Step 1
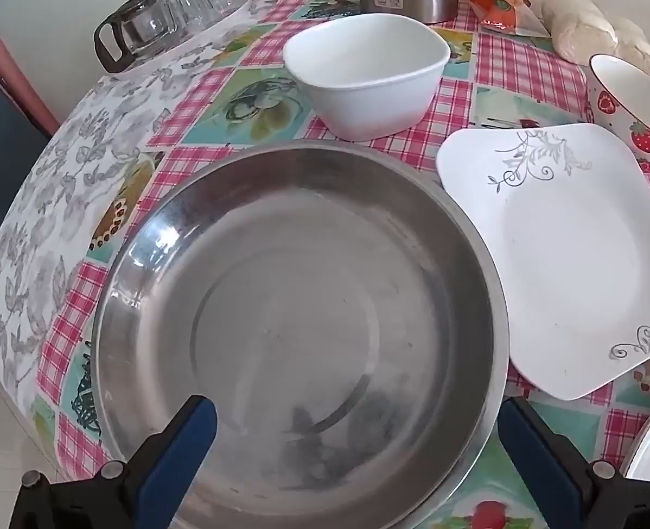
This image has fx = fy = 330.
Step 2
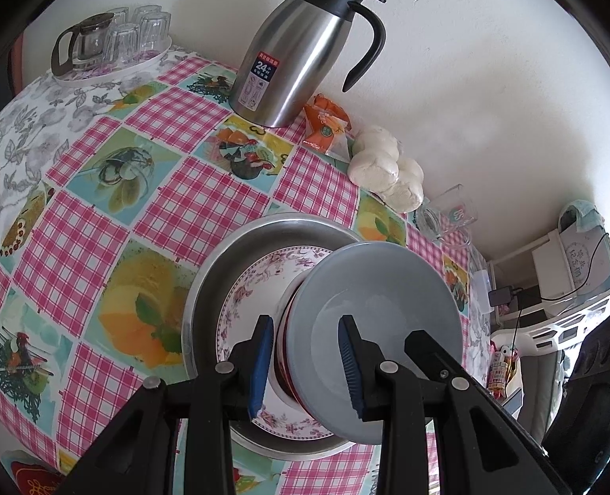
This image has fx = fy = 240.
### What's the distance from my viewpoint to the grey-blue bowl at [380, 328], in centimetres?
15.3

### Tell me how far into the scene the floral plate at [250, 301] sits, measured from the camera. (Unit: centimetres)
20.1

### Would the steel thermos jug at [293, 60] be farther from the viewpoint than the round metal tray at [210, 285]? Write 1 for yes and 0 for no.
1

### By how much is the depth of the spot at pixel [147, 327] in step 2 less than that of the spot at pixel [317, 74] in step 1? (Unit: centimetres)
6.3

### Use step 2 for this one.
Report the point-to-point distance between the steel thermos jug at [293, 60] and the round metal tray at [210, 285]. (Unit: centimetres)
29.2

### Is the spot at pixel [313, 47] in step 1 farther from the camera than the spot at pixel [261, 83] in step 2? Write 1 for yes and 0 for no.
0

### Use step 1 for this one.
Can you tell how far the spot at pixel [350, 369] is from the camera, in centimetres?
16.9

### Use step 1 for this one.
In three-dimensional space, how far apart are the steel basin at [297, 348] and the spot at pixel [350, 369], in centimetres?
3.2

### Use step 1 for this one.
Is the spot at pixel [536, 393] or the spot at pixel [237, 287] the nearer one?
spot at pixel [536, 393]

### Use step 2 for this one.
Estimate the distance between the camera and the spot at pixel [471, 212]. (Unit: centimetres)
39.9

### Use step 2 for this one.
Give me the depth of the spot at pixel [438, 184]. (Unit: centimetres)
53.3

